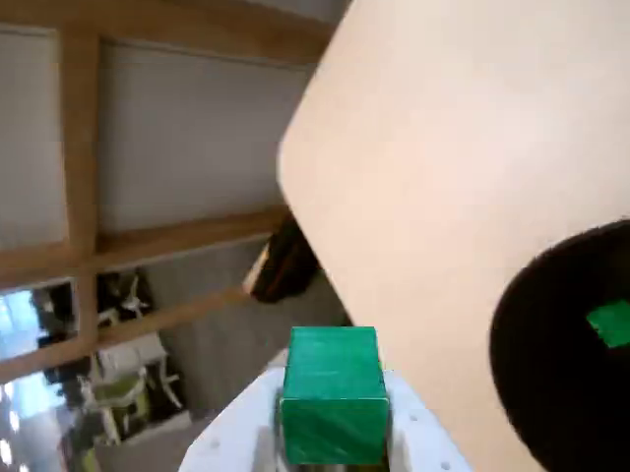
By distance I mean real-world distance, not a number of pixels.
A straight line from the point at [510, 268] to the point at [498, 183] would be 2.3 inches long.
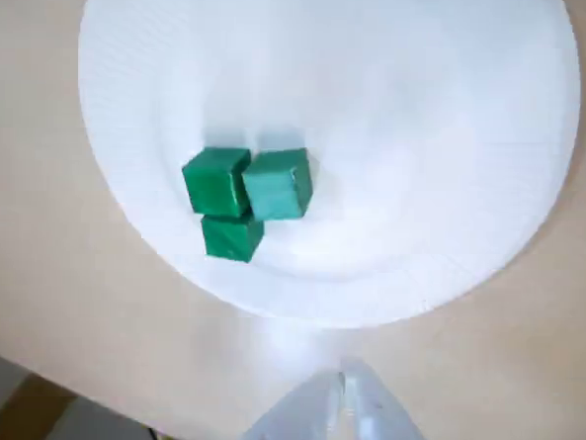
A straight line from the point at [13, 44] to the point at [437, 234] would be 7.8 inches long.
